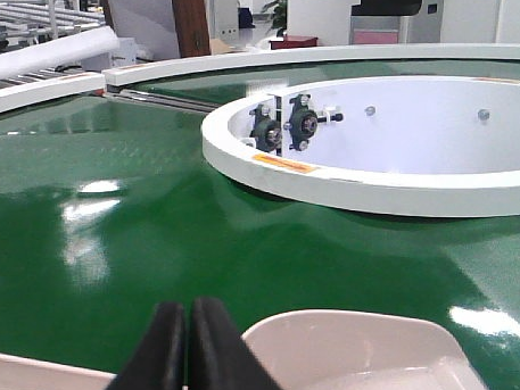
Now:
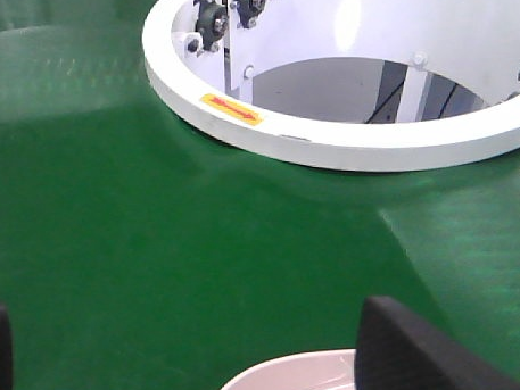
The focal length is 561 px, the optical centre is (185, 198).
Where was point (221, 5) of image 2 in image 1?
[274, 120]
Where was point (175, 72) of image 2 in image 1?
[229, 143]
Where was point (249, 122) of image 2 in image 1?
[300, 171]
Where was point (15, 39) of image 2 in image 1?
[86, 137]
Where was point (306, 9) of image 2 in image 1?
[356, 140]
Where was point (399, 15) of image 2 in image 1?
[447, 147]
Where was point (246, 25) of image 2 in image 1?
[298, 147]
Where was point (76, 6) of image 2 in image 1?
[143, 121]
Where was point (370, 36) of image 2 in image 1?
[419, 168]
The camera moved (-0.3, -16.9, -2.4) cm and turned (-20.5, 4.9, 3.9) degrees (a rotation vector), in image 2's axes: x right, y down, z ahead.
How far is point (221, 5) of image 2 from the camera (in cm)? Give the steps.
Same point in image 1: (274, 120)
Lens distortion: small
Corrected for the turn = (274, 120) rotated by (20.5, -4.9, -3.9) degrees = (219, -109)
Parallax in y = -109 - 5 = -114 px
Pixels from centre = -109 - 198 = -307 px
Depth = (focal length * move down - pixels from centre * move ahead) / parallax = (561 * (-16.9) - (-307) * (-2.4)) / (-114) = (-9480.9 - 736.8) / (-114) = -10217.7 / (-114) = 89.6 cm
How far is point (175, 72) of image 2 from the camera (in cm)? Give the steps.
Same point in image 1: (229, 143)
Lens distortion: small
Corrected for the turn = (229, 143) rotated by (20.5, -4.9, -3.9) degrees = (171, -78)
Parallax in y = -78 - 72 = -150 px
Pixels from centre = -78 - 198 = -276 px
Depth = (focal length * move down - pixels from centre * move ahead) / parallax = (561 * (-16.9) - (-276) * (-2.4)) / (-150) = (-9480.9 - 662.4) / (-150) = -10143.3 / (-150) = 67.6 cm
